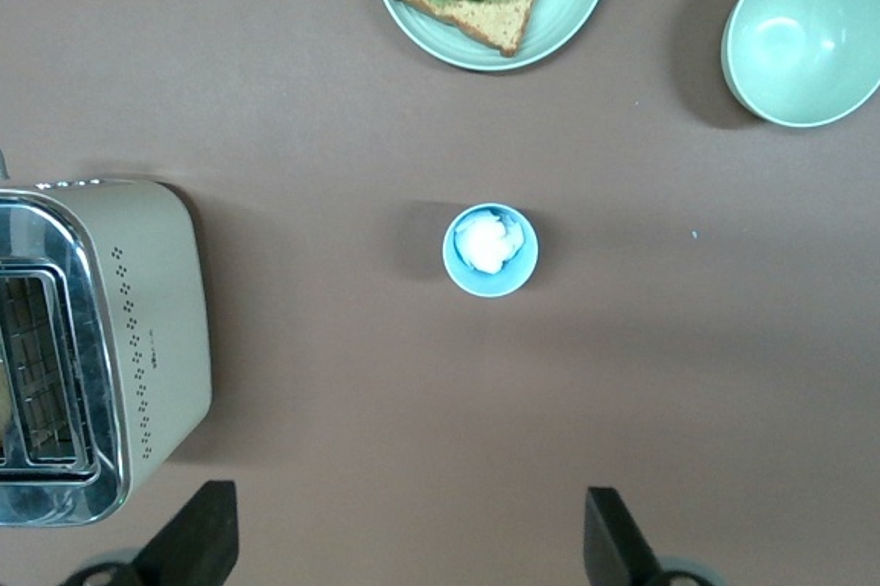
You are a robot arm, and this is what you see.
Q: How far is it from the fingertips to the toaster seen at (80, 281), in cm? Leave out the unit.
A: 34.1
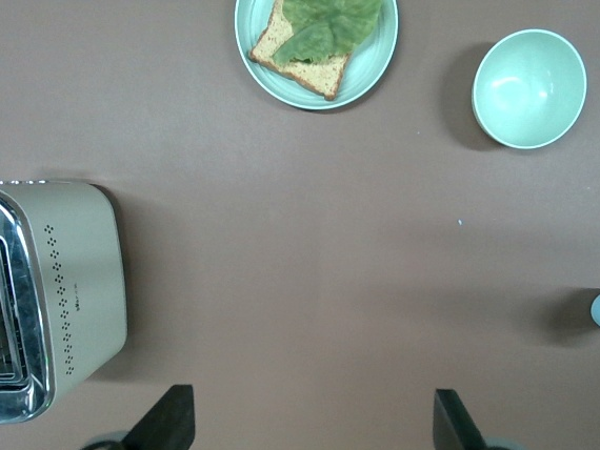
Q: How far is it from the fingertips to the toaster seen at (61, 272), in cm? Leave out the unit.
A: 39.8
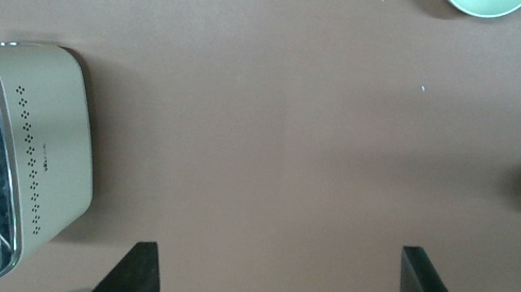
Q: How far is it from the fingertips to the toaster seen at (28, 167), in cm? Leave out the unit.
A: 40.1
